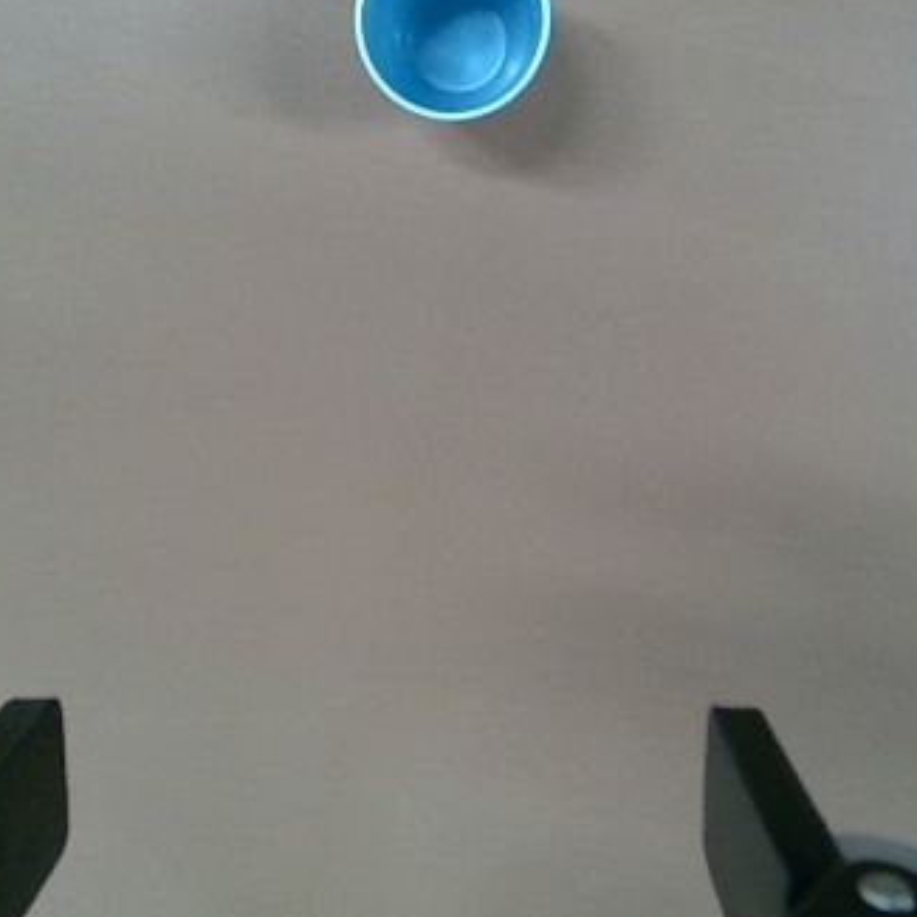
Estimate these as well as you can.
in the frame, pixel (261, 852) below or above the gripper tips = below
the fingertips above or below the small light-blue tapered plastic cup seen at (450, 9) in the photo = below
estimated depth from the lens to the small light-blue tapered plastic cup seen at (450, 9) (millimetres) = 538
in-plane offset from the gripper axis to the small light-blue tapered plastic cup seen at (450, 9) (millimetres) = right 6, then up 174
